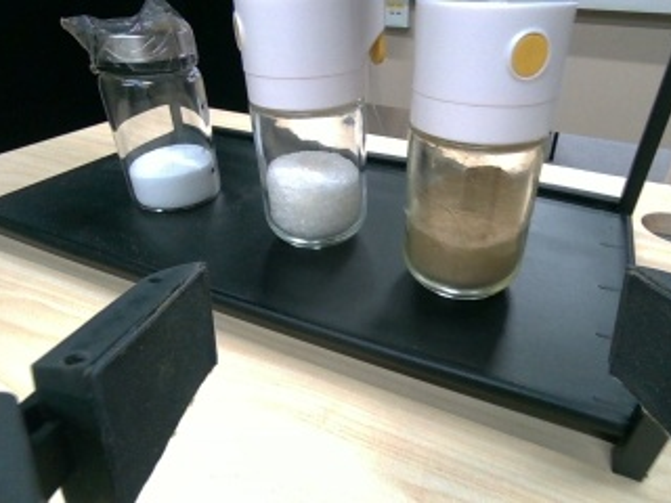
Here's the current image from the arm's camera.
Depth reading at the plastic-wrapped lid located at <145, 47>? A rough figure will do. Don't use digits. twenty-five centimetres
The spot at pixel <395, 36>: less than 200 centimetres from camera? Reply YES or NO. YES
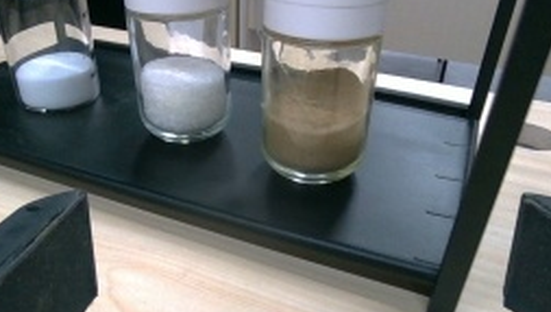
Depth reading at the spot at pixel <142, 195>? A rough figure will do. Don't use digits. twenty-four centimetres
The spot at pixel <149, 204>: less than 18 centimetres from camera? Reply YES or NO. NO
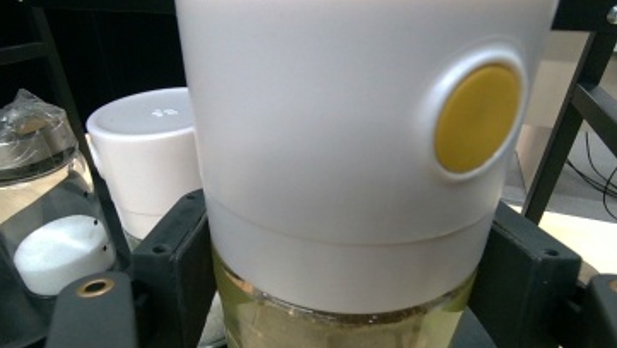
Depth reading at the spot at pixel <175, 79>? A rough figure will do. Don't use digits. one hundred twenty-two centimetres
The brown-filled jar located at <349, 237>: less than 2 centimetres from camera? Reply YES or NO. NO
